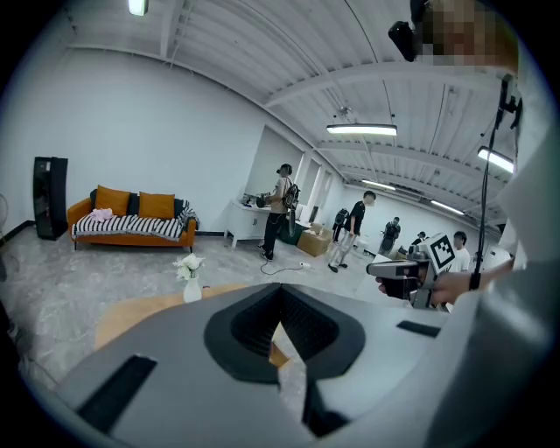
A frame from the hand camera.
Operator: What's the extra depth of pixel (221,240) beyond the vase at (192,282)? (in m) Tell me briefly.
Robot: About 1.84 meters further away.
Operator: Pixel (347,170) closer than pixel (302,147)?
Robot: No
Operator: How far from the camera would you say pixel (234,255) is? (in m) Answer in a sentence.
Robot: I'd say 2.08 meters.
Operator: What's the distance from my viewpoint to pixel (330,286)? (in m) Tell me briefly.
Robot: Approximately 1.97 meters.
